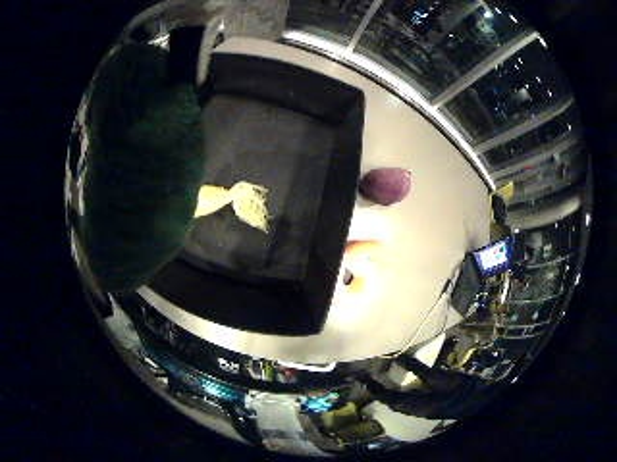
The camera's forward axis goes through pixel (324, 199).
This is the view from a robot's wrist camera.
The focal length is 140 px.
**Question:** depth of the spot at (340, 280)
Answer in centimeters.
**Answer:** 26.1 centimeters from the camera.

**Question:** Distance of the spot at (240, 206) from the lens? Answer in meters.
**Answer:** That's 0.232 meters.

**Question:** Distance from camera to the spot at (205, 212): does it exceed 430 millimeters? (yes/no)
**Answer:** No.

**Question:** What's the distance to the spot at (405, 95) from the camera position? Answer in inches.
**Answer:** Roughly 50.9 inches from the viewpoint.

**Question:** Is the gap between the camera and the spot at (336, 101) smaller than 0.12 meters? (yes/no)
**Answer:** No.

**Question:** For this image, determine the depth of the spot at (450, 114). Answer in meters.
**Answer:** That's 1.538 meters.

